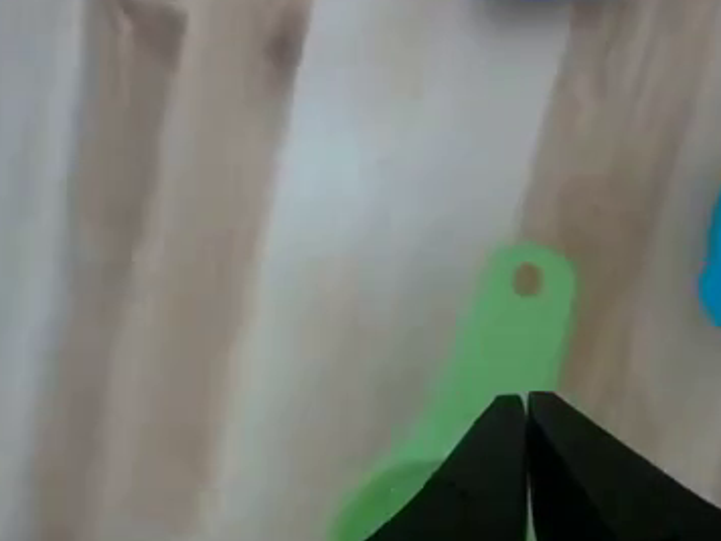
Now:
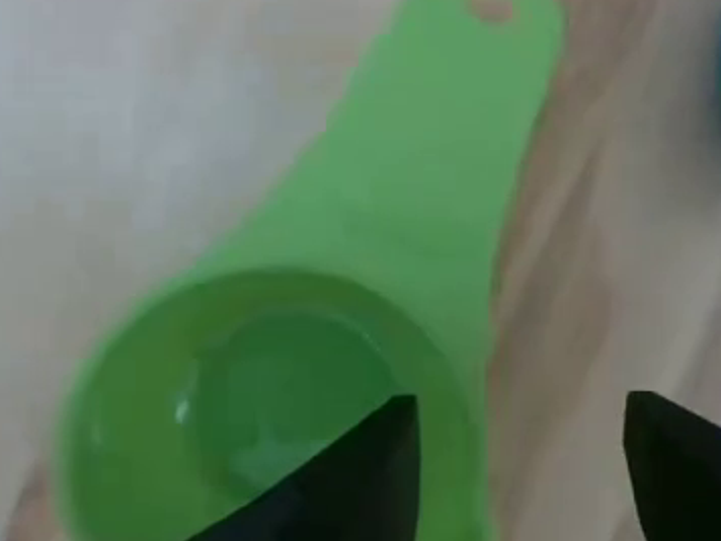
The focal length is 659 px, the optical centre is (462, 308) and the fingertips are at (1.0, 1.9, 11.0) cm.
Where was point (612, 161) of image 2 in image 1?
[642, 334]
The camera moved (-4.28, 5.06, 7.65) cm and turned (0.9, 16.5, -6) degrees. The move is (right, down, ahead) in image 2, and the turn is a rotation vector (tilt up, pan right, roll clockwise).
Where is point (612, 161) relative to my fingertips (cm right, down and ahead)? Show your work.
In image 1: (642, 334)
Lens distortion: small
With the camera's turn undone = (642, 334) rotated by (-0.9, -16.5, 6) degrees = (444, 352)
Parallax in y = 352 - 161 = 191 px
Pixels from centre = 352 - 308 = 44 px
Depth = (focal length * move down - pixels from centre * move ahead) / parallax = (659 * 5.06 - 44 * 7.65) / 191 = (3334.54 - 336.6) / 191 = 2997.94 / 191 = 15.7 cm
Right of the camera = (x - centre x) * depth / focal length = (612 - 462) * 15.7 / 659 = 3.6 cm
Down from the camera = (y - centre y) * depth / focal length = (161 - 308) * 15.7 / 659 = -3.5 cm
Offset = (right, down, depth) - fingertips = (3.6, -3.5, 15.7) - (1.0, 1.9, 11.0) = (2.6, -5.4, 4.7) cm
Would closing now pinch that exact spot? no
